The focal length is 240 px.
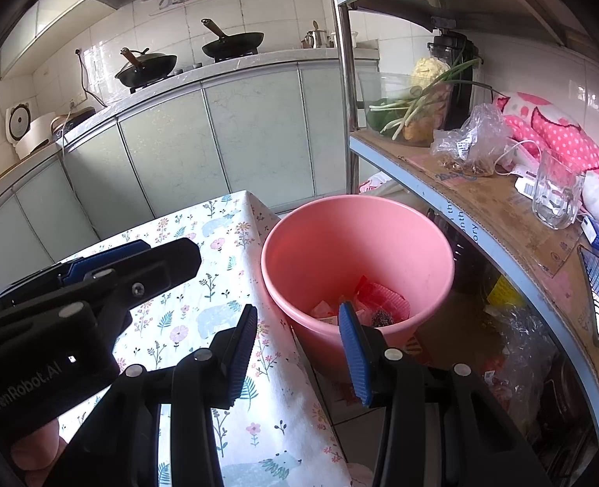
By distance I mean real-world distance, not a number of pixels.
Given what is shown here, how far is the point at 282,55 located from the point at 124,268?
0.999 meters

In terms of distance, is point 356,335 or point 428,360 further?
point 428,360

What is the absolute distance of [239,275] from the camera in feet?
0.857

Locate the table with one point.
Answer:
(187, 325)

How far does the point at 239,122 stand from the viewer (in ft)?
2.877

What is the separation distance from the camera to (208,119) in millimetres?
828

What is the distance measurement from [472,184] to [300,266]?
29.3 centimetres

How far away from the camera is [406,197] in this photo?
22.61 inches

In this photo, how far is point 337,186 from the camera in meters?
1.193

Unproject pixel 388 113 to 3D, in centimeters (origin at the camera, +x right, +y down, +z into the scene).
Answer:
(18.3, -26.7, 42.1)

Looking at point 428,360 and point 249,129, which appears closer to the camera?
point 428,360

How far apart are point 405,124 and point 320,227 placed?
0.284 metres

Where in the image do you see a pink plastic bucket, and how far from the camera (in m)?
[358, 239], 0.369 m

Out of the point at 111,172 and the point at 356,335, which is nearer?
the point at 356,335

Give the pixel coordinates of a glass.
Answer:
(556, 196)

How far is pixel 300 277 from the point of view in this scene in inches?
13.65

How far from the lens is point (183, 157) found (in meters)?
0.892

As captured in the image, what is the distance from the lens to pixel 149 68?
0.720 m

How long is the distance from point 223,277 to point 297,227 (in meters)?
0.123

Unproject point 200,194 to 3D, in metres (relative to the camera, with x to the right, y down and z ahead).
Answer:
(-0.449, -0.224, 1.017)
